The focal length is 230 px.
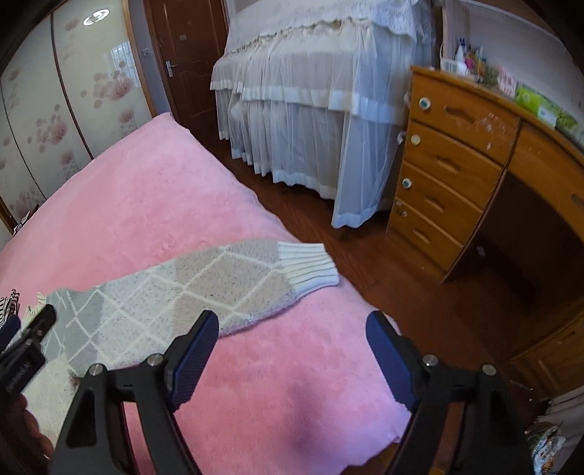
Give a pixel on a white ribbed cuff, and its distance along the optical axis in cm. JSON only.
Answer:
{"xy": [310, 267], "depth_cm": 27.2}

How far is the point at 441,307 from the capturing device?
0.697m

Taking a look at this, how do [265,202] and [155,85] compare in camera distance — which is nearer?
[265,202]

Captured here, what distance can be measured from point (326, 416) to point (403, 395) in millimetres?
134

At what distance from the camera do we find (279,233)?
33.5 cm

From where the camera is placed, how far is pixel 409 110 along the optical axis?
550 millimetres

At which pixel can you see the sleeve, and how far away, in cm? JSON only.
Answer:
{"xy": [201, 291], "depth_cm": 25.3}

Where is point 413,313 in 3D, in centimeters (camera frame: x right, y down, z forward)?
(43.8, 26.6, 70.7)

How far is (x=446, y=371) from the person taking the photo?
0.059 metres

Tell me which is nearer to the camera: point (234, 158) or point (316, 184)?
point (316, 184)

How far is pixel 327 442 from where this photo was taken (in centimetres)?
13.6

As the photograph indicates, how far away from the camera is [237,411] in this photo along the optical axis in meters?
0.163

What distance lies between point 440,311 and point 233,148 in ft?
5.170

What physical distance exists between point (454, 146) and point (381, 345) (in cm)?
65.0

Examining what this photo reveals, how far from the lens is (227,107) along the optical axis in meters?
1.493

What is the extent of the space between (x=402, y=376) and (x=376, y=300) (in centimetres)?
77.1

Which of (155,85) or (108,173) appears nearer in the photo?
(108,173)

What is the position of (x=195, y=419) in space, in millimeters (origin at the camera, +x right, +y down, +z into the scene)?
(-96, 177, 157)

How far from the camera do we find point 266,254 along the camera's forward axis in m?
0.287
